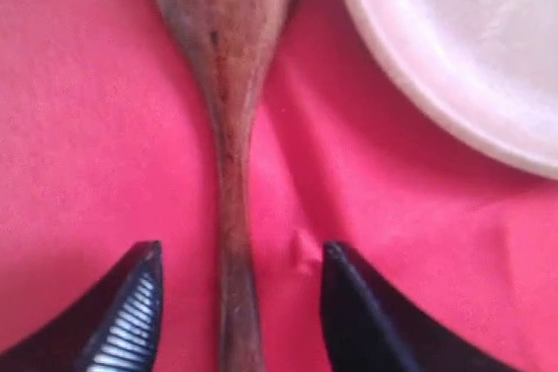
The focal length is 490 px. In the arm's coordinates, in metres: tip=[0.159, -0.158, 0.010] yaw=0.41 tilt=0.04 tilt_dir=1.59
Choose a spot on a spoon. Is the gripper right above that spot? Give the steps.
Spoon: at (227, 79)
Going straight down, the gripper lands at: (245, 251)
Offset right in the picture ≈ -0.004 m
Offset up in the picture ≈ 0.045 m
Picture right, in the arm's axes = (cos(yaw), sin(yaw)) = (cos(0.41), sin(0.41)) = (0.917, 0.399)
Picture up, in the arm's axes = (-sin(yaw), cos(yaw)) = (-0.399, 0.917)
Move = offset right × picture right + offset up × picture up = -0.004 × (0.917, 0.399) + 0.045 × (-0.399, 0.917) = (-0.022, 0.040) m
New position = tip + move = (0.159, -0.158) + (-0.022, 0.040) = (0.137, -0.118) m
Distance to move = √((-0.022)² + 0.040²) = 0.046 m
Lined up (within 0.02 m)? 0.046 ≥ 0.02, so no
